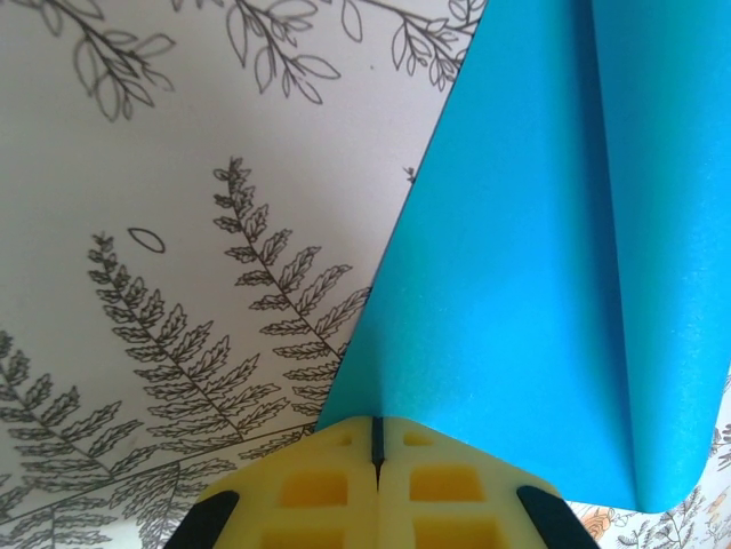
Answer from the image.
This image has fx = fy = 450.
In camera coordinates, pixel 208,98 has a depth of 57 mm.
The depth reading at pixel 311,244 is 71 mm.
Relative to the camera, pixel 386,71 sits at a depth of 65 mm.
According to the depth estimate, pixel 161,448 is 76 mm from the camera.
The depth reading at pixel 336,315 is 80 mm.
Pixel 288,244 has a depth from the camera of 70 mm.
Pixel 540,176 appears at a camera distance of 82 mm.
